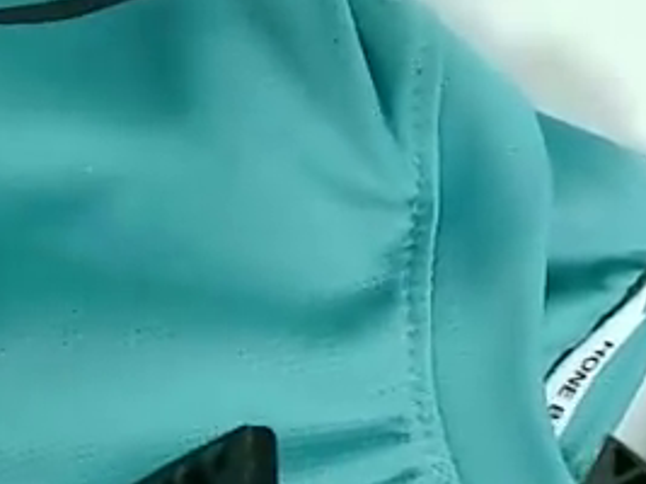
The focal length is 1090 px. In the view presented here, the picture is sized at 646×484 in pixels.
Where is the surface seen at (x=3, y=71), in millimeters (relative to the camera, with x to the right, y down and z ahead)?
(-51, -27, 177)

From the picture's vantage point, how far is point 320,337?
178mm

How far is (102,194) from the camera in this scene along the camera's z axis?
174mm

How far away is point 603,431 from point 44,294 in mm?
101

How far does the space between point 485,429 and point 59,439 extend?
7.2 cm

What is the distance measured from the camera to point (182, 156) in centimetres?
17.4

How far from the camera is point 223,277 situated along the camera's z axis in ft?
0.577

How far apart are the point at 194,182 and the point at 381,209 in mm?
30

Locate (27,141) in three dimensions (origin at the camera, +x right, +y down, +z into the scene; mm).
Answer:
(-47, -16, 177)

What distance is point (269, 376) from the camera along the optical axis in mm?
179

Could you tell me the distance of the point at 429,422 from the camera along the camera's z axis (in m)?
0.182

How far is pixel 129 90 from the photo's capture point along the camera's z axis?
0.177 m

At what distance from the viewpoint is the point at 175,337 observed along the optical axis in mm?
177

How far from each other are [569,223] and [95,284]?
0.080m

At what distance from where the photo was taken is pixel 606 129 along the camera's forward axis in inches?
7.63

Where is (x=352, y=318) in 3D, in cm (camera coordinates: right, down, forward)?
(0.5, 1.2, 17.7)

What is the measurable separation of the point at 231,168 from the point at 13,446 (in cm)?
5.8

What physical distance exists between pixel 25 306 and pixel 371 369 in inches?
2.24
